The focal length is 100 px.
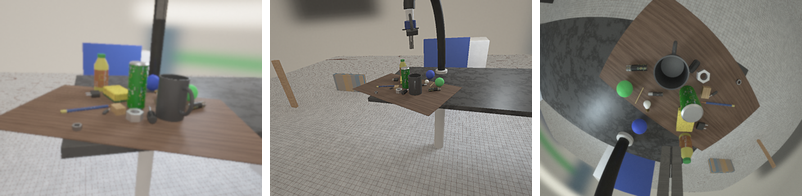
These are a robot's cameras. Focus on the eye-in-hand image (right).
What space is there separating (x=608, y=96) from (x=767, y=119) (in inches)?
91.73

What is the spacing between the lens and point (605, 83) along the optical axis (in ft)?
1.150

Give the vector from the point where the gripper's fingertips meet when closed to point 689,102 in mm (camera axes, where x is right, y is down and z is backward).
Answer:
(41, -56, -107)

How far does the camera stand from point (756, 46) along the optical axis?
0.862 m

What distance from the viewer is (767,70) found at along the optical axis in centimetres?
97.5

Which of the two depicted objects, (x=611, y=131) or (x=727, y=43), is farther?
(x=727, y=43)

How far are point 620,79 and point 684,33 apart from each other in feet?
0.877

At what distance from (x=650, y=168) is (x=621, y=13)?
198.7 cm

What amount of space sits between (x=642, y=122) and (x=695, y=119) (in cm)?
22.2

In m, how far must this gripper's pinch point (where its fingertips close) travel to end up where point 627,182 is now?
1.361

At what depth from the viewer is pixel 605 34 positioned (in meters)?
0.269

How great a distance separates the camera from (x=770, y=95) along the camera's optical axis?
3.714 ft

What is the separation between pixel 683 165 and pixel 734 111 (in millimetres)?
2099

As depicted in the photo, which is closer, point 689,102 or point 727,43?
point 689,102

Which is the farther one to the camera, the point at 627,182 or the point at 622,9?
the point at 627,182

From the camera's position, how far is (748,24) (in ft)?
2.481

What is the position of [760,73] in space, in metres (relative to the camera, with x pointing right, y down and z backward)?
(1.216, -0.332, -1.005)

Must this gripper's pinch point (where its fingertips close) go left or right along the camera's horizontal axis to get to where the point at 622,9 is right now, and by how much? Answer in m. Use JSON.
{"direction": "left", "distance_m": 0.543}

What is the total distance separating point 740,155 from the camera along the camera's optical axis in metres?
1.811

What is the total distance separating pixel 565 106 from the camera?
42.4cm

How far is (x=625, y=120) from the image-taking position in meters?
0.426

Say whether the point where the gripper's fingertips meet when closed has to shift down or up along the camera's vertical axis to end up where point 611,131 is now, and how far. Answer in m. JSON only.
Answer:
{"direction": "down", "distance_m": 0.106}

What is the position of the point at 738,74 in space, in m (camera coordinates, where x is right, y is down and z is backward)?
(0.241, -0.086, -0.313)

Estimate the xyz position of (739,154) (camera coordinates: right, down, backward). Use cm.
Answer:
(159.4, 132.3, -179.3)

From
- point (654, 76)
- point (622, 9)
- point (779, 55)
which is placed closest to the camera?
point (654, 76)

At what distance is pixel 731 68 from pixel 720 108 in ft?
0.529

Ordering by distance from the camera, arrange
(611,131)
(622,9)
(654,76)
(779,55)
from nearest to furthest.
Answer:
(654,76)
(611,131)
(622,9)
(779,55)
